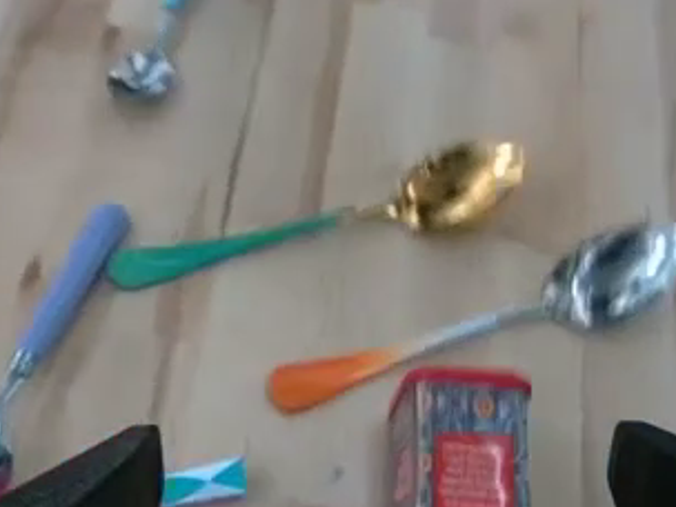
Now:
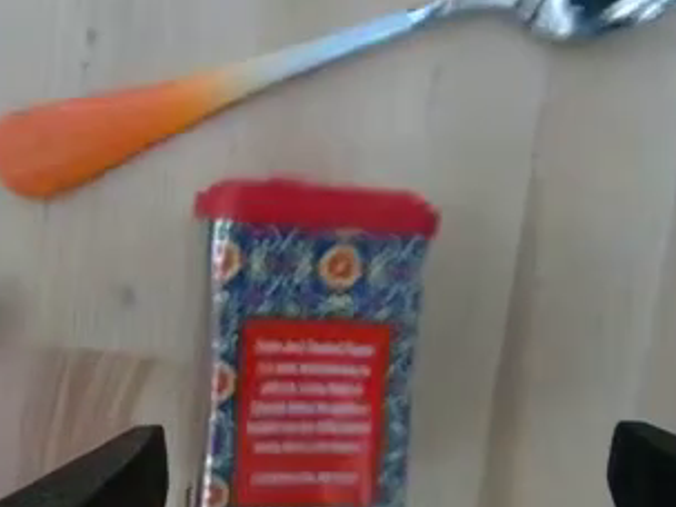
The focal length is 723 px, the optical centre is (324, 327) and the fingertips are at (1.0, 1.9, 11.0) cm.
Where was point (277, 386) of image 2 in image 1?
[454, 469]
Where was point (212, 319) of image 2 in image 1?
[417, 431]
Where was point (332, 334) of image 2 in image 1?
[482, 441]
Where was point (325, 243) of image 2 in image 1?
[473, 391]
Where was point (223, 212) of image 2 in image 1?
[422, 377]
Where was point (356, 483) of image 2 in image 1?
out of view
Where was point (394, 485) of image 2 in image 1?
out of view
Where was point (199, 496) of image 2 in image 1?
out of view
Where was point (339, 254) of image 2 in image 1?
[481, 398]
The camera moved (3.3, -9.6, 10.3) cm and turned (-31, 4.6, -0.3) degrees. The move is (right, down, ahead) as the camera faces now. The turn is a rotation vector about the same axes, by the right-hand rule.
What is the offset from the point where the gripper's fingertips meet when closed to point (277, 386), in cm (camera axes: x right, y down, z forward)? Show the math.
Match in image 1: (454, 469)
Lens distortion: small
Corrected for the turn = (454, 469) rotated by (31, -4.6, 0.3) degrees = (398, 66)
Shift in y = 66 - 386 = -320 px
Pixels from centre = 66 - 327 = -261 px
Depth = (focal length × move down - pixels from centre × move ahead) / shift = (723 × (-9.6) - (-261) × 10.3) / (-320) = (-6940.8 - (-2688.3)) / (-320) = -4252.5 / (-320) = 13.3 cm
Right of the camera = (x - centre x) × depth / focal length = (277 - 324) × 13.3 / 723 = -0.9 cm
Down from the camera = (y - centre y) × depth / focal length = (386 - 327) × 13.3 / 723 = 1.1 cm
From the fingertips = (right, down, depth) - fingertips = (-0.9, 1.1, 13.3) - (1.0, 1.9, 11.0) = (-1.9, -0.8, 2.3) cm
Between the fingers? no
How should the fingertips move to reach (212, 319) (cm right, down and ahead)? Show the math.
Match in image 1: (417, 431)
Lens distortion: small
Corrected for the turn = (417, 431) rotated by (31, -4.6, 0.3) degrees = (362, 24)
Shift in y = 24 - 319 = -295 px
Pixels from centre = 24 - 327 = -303 px
Depth = (focal length × move down - pixels from centre × move ahead) / shift = (723 × (-9.6) - (-303) × 10.3) / (-295) = (-6940.8 - (-3120.9)) / (-295) = -3819.9 / (-295) = 12.9 cm
Right of the camera = (x - centre x) × depth / focal length = (212 - 324) × 12.9 / 723 = -2.0 cm
Down from the camera = (y - centre y) × depth / focal length = (319 - 327) × 12.9 / 723 = -0.1 cm
From the fingertips = (right, down, depth) - fingertips = (-2.0, -0.1, 12.9) - (1.0, 1.9, 11.0) = (-3.0, -2.0, 1.9) cm
Between the fingers? no
